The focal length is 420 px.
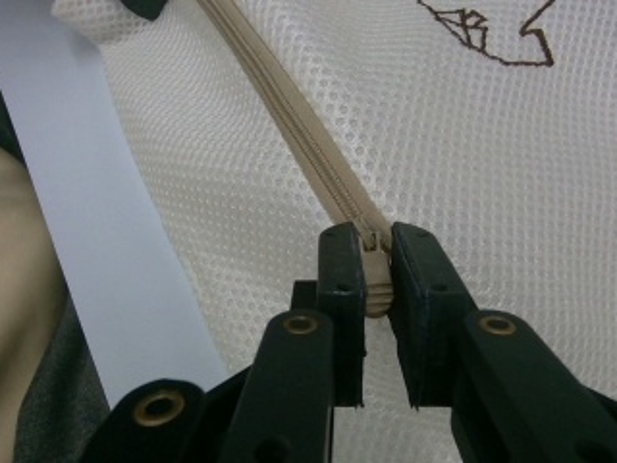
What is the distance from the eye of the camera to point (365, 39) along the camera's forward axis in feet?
0.544

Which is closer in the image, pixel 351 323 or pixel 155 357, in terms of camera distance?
pixel 351 323

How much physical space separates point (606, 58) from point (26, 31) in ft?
0.892

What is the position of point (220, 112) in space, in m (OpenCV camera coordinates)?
(-0.034, -0.046, 0.165)

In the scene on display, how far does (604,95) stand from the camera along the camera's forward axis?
0.157 metres

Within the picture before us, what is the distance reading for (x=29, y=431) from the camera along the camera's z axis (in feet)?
0.677

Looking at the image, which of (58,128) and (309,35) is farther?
(58,128)

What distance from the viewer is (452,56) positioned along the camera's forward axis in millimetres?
168

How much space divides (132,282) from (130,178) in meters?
0.046

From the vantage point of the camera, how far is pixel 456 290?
0.237 feet

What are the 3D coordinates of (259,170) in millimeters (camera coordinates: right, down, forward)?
(-15, -20, 136)

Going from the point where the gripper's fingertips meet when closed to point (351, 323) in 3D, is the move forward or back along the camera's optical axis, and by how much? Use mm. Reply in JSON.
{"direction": "back", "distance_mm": 36}

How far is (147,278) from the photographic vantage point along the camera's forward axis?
0.161 meters

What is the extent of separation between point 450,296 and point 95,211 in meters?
0.153

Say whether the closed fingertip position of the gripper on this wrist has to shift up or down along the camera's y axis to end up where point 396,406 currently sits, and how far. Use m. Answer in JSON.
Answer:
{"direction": "down", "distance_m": 0.035}

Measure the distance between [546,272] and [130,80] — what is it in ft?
0.605

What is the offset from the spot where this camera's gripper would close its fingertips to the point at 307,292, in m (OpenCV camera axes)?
(-0.017, 0.006, -0.026)

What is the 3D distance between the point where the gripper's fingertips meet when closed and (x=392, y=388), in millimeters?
34

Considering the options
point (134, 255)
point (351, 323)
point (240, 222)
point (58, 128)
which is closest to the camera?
point (351, 323)

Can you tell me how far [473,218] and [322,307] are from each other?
72 mm

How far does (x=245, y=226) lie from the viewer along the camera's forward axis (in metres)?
0.137

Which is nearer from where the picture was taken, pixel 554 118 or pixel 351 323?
pixel 351 323

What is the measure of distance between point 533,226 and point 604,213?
3.2cm

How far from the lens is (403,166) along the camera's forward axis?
130 mm

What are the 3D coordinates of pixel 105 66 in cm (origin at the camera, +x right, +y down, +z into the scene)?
(-9.5, -7.7, 20.2)

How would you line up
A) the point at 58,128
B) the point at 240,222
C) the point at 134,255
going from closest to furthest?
1. the point at 240,222
2. the point at 134,255
3. the point at 58,128

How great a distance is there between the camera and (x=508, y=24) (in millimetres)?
171
